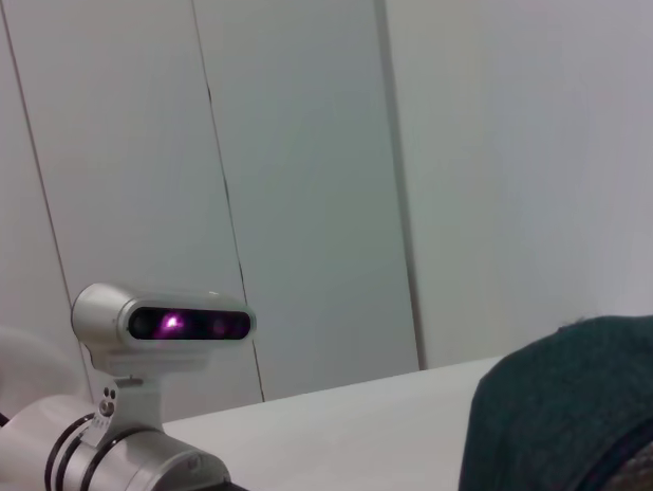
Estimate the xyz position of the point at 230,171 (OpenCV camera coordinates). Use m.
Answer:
(-0.181, -0.139, 1.211)

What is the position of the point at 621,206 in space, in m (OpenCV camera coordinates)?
(0.280, -0.037, 0.610)

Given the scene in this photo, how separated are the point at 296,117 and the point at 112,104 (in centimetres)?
33.6

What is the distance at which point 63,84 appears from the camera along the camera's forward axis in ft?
3.857

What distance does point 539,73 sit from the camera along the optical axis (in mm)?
698

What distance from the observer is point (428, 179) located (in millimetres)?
1073

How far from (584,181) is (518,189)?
0.139 meters

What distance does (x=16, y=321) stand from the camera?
4.043 feet

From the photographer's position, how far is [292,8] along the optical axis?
1176 mm

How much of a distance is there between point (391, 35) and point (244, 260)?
492 mm

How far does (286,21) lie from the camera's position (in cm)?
117.9

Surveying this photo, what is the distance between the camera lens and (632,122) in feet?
1.876

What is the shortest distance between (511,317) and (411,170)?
0.364m

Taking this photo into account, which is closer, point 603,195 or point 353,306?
point 603,195

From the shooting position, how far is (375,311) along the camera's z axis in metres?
1.256

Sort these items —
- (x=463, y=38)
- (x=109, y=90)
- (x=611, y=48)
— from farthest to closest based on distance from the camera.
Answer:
1. (x=109, y=90)
2. (x=463, y=38)
3. (x=611, y=48)

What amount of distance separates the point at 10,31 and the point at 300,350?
789 mm

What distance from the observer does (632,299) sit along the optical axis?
0.627 m

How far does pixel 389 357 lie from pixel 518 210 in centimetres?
54.7

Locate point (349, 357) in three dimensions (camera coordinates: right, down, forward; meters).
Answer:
(0.045, 0.221, 1.267)

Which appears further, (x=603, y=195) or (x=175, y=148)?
(x=175, y=148)

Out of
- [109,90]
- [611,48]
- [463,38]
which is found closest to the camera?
[611,48]

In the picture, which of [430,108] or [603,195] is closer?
[603,195]
